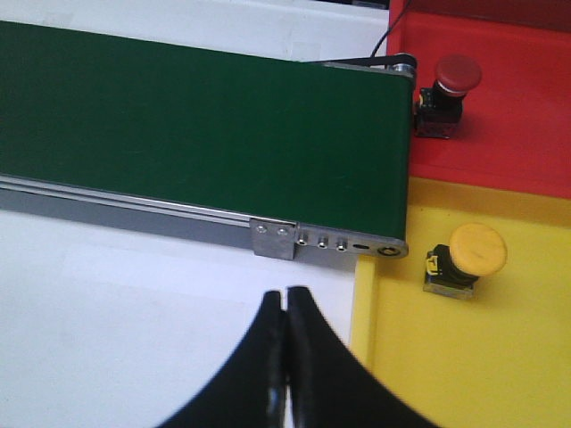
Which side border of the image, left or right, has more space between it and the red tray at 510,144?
Left.
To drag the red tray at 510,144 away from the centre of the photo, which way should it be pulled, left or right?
Right.
